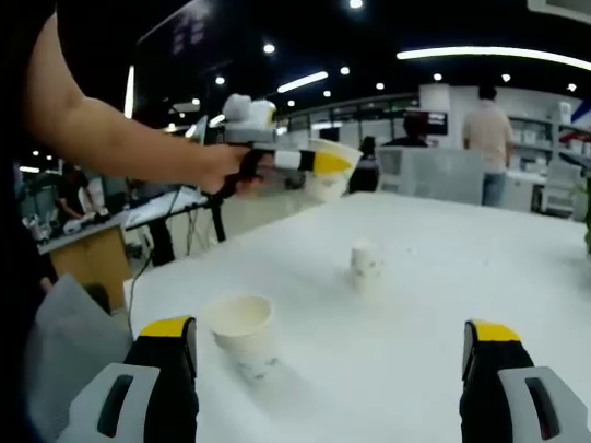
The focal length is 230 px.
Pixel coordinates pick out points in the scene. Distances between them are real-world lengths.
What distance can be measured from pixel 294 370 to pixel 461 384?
0.211m

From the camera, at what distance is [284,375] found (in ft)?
0.806

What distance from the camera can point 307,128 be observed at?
5.722m

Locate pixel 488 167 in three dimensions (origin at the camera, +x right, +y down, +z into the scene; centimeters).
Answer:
(172.9, -49.6, 151.5)

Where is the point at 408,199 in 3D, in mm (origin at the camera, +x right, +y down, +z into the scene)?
(543, -107, 1027)

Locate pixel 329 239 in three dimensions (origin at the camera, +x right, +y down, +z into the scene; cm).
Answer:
(9.8, 5.1, 66.5)

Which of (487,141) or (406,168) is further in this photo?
(487,141)

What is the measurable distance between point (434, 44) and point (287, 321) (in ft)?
14.234

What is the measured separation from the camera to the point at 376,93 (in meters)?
4.908

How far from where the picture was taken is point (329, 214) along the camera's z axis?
909 millimetres

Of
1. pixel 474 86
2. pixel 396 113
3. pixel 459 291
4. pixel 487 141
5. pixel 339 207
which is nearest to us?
pixel 459 291

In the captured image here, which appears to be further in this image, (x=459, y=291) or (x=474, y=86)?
(x=474, y=86)

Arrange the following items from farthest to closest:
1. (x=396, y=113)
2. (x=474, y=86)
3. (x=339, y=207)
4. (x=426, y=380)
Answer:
(x=396, y=113) → (x=474, y=86) → (x=339, y=207) → (x=426, y=380)

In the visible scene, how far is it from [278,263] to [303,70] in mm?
4744

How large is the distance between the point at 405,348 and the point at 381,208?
0.747 meters

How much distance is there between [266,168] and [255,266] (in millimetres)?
292

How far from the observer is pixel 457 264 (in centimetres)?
42.3

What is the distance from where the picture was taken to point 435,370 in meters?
0.203

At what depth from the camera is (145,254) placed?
1900 millimetres

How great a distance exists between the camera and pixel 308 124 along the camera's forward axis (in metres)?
5.684

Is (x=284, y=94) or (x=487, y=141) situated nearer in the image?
(x=487, y=141)

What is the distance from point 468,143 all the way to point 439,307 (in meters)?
2.173

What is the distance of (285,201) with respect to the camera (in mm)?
4834
